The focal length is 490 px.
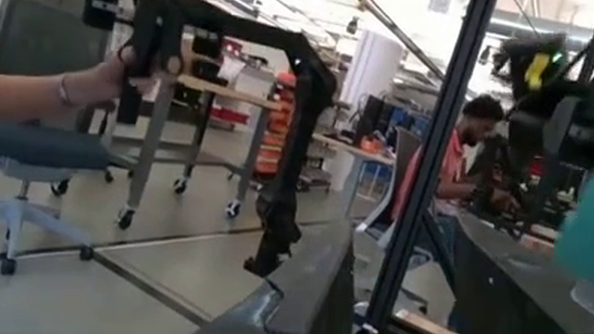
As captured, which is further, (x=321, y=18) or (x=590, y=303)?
(x=321, y=18)

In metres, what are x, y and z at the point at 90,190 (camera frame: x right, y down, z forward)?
(-1.474, 0.164, 3.672)

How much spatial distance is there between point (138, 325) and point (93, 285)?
35.9 centimetres

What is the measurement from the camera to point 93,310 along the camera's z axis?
2.132 meters

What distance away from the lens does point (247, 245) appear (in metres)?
3.557

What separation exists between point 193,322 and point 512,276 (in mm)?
2356

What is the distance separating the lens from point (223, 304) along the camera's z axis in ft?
8.360

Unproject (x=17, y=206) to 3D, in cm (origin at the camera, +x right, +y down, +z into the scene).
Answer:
(-134.3, 19.0, 249.9)

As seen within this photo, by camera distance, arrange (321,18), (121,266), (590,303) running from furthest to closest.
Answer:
(321,18) > (121,266) > (590,303)

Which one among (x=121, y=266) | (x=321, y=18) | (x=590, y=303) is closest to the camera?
(x=590, y=303)

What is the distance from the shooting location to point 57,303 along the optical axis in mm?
2104

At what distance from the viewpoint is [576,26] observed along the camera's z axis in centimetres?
444.6

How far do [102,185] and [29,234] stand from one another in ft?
4.134

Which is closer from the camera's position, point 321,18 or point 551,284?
point 551,284

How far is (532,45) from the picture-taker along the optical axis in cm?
48.4

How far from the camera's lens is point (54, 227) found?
2.607m

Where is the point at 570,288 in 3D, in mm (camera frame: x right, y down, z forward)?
(40, 18, 66)

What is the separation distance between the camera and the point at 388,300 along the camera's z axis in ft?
2.677

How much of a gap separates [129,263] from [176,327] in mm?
628

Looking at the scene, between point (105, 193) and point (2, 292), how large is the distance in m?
1.667

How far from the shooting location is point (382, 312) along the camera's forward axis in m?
0.819
